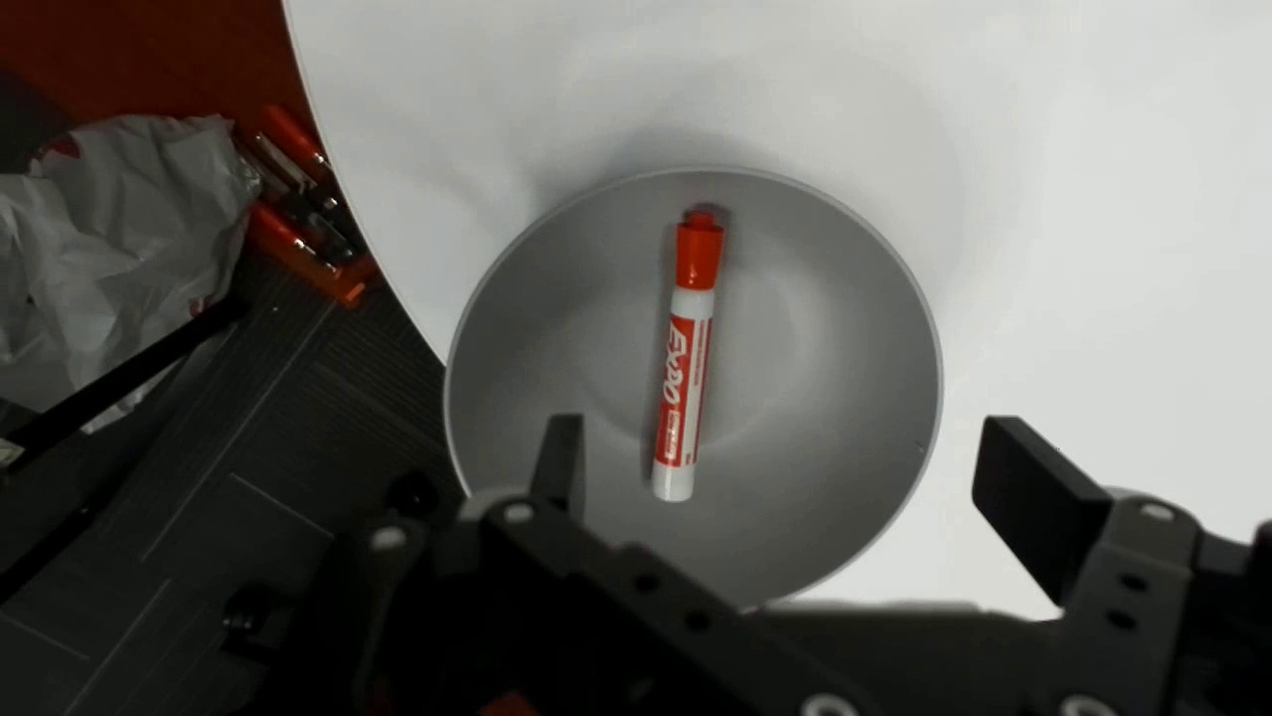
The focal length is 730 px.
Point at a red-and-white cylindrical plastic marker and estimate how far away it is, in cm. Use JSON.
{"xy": [700, 235], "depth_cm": 26.9}
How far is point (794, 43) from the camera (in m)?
0.277
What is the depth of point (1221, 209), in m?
0.310
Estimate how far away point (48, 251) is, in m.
0.737
